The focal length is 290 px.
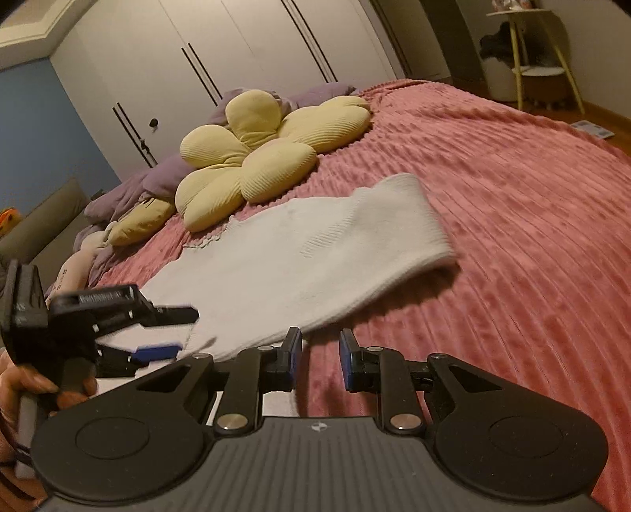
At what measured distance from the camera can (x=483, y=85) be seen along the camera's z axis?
216.5 centimetres

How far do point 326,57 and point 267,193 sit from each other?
1.82 metres

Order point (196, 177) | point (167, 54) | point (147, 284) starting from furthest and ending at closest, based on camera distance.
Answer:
point (167, 54) > point (196, 177) > point (147, 284)

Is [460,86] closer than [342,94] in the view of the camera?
No

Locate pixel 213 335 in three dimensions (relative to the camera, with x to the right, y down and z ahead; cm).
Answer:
(-10.4, 6.8, 26.9)

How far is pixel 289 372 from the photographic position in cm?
9.1

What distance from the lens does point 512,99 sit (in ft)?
4.93

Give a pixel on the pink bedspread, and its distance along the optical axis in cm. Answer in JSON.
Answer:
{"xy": [512, 221], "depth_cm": 19.5}

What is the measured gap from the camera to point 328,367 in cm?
18.5

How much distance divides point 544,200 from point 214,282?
373mm

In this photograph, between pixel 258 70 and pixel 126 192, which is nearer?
pixel 126 192

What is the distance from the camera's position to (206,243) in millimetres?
483

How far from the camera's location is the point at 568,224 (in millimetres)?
160

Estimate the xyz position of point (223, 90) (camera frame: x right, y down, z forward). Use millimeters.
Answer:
(-714, -1318, 1835)

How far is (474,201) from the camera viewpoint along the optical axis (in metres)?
0.24

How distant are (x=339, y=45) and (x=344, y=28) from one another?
0.14 metres

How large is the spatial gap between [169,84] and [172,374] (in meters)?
2.50

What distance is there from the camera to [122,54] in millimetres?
1512

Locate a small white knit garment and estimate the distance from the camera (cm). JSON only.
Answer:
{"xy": [299, 252], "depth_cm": 30.2}

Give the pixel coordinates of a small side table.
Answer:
[539,71]

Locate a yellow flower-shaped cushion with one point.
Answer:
[255, 156]
